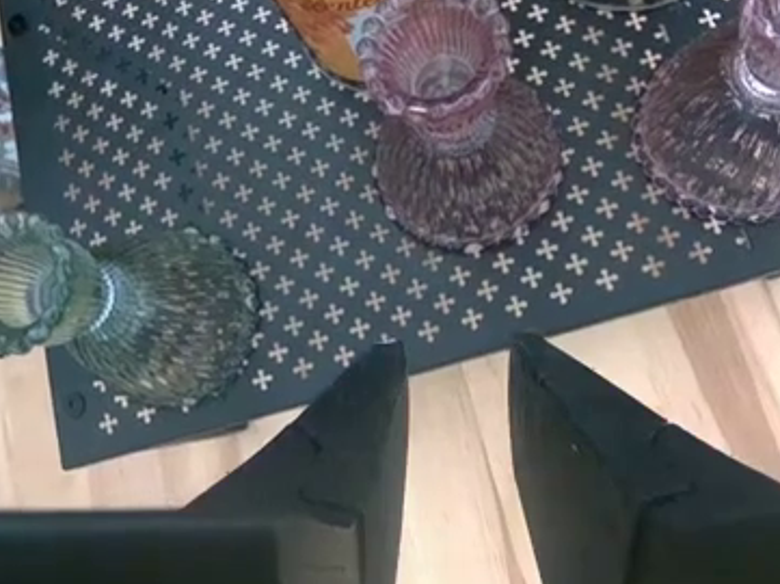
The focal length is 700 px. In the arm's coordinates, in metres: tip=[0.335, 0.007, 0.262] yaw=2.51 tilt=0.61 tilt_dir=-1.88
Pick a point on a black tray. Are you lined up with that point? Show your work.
Black tray: at (145, 48)
Spot straight below the gripper: (515, 383)
Offset right in the picture ≈ -0.149 m
Offset up in the picture ≈ 0.140 m
Picture right, in the arm's axes = (cos(yaw), sin(yaw)) = (cos(2.51), sin(2.51)) = (-0.807, 0.590)
Picture up, in the arm's axes = (-sin(yaw), cos(yaw)) = (-0.590, -0.807)
Move = offset right * picture right + offset up * picture up = -0.149 * (-0.807, 0.590) + 0.140 * (-0.590, -0.807) = (0.038, -0.201) m
New position = tip + move = (0.335, 0.007) + (0.038, -0.201) = (0.373, -0.194) m
Length of the move = sqrt(0.038^2 + (-0.201)^2) = 0.205 m
Lined up (within 0.02 m)? 0.205 >= 0.02, so no
